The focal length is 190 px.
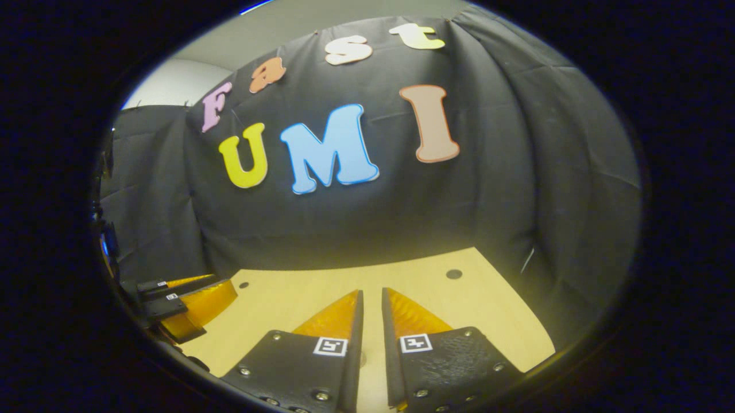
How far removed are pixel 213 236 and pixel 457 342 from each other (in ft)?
3.775

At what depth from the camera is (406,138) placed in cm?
49.9

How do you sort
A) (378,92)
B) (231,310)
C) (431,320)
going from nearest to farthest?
1. (431,320)
2. (378,92)
3. (231,310)

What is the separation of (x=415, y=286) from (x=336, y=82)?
0.775 metres

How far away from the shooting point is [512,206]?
0.501 metres

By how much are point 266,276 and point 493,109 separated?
117.8 cm

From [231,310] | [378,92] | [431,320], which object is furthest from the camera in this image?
[231,310]

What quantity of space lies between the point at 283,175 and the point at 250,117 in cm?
32.7

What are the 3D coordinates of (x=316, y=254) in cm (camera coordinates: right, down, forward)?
(-18.0, 13.4, 72.6)

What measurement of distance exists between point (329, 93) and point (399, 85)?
8.86 inches

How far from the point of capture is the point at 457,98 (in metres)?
0.415

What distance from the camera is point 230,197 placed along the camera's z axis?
687 millimetres

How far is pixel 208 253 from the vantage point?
2.686ft

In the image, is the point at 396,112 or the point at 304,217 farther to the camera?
the point at 304,217

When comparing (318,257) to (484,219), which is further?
(318,257)

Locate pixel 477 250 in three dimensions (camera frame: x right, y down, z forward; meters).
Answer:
(0.425, 0.111, 0.599)

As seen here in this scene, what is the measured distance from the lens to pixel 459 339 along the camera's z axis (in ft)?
0.208

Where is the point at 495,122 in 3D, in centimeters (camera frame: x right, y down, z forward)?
(43.3, -37.5, 41.4)

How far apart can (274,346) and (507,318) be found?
1.521 ft

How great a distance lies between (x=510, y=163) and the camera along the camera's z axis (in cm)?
45.4

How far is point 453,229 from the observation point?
23.79 inches

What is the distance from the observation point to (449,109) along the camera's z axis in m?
0.439

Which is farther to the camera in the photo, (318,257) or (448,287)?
(318,257)
